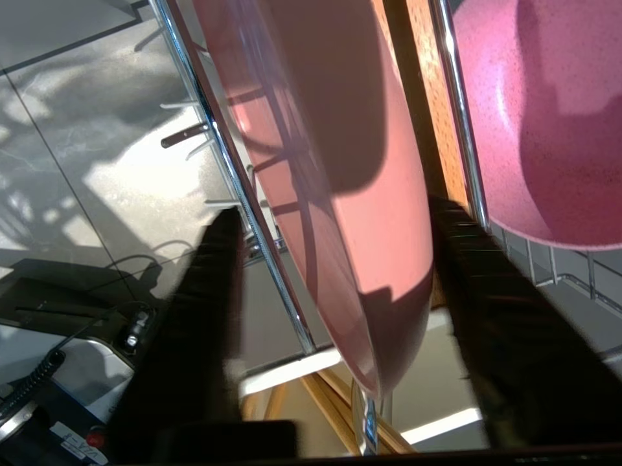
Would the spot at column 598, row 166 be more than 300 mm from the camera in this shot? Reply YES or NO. NO
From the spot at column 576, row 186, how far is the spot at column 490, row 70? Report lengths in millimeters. 76 mm
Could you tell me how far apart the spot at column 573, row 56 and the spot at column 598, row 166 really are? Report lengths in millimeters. 54 mm
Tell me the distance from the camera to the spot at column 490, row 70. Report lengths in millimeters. 229 mm
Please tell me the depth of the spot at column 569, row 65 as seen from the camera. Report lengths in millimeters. 208 mm
